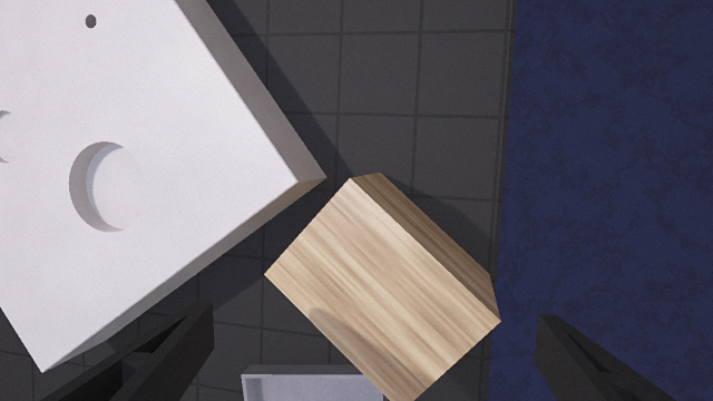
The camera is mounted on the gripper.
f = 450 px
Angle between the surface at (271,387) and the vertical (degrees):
90°
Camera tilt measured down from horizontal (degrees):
76°
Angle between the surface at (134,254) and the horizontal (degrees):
0°
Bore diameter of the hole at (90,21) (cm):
0.5 cm
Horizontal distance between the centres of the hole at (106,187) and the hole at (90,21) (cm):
6.3 cm
